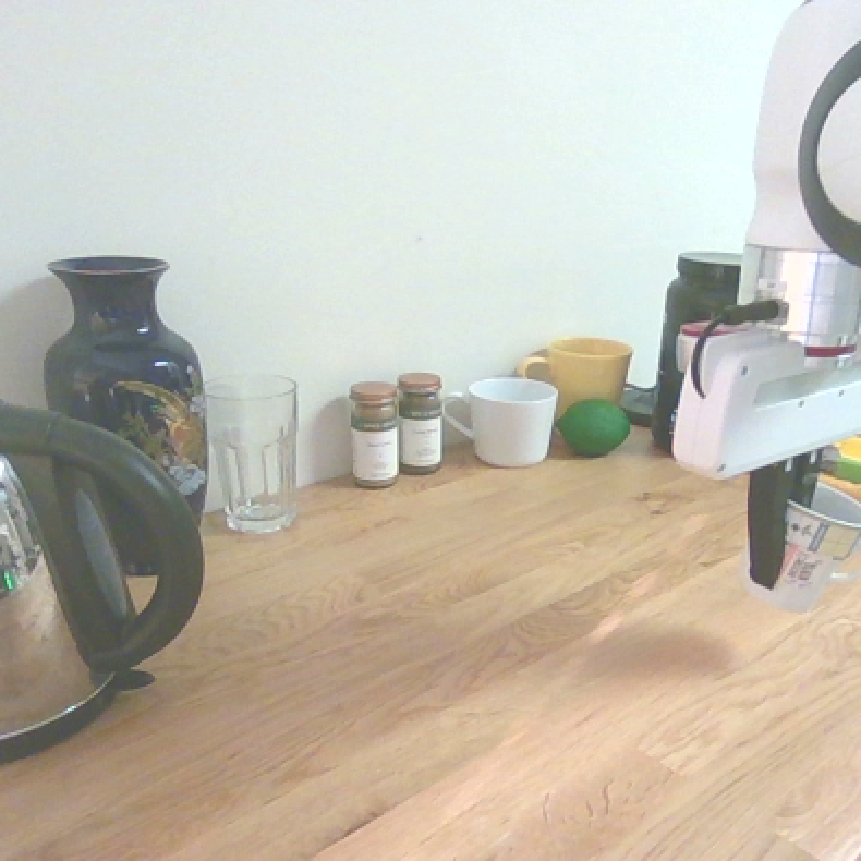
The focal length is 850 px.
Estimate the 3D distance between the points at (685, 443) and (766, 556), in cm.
13.2
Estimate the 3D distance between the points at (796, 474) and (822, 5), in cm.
26.7
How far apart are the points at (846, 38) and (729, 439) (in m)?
0.214
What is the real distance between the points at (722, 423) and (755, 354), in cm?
4.3
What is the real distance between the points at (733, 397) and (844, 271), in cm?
9.4
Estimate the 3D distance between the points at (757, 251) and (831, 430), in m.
0.132
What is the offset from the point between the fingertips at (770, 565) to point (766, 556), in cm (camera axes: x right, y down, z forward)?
-0.7, -0.7, -1.2
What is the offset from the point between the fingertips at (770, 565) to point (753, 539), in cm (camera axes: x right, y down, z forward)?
-1.5, -1.9, -0.9
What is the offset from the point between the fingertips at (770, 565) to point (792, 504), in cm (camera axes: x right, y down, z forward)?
0.6, -4.3, -3.0
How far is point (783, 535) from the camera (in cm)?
57.5
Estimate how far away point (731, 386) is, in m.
0.477
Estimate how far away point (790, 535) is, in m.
0.583
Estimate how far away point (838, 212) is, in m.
0.376
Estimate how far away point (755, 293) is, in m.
0.508
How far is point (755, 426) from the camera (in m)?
0.503
